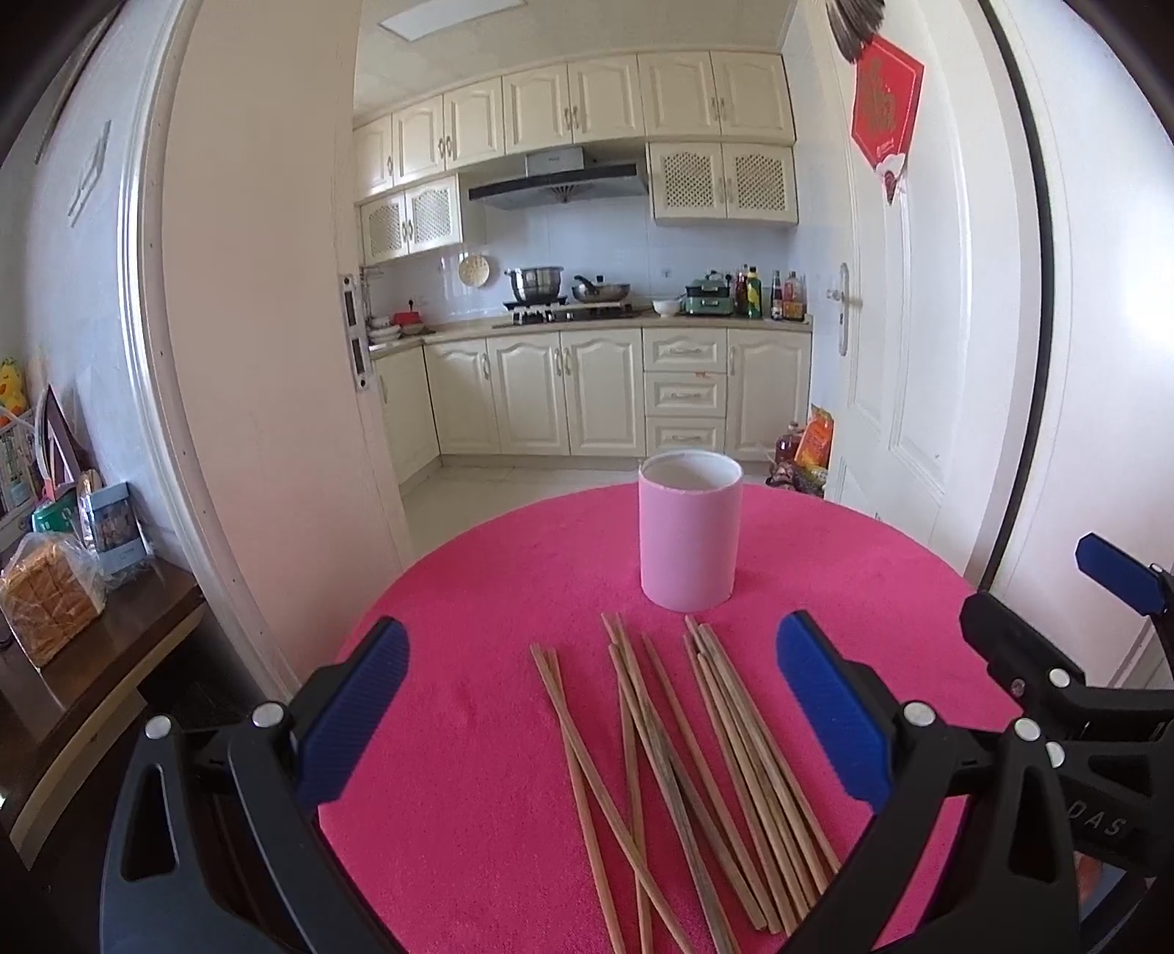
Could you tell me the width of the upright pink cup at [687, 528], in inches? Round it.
3 inches

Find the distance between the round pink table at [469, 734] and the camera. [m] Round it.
0.25 metres

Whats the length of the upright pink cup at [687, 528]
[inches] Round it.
5 inches

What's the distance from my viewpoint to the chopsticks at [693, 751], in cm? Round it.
23 centimetres

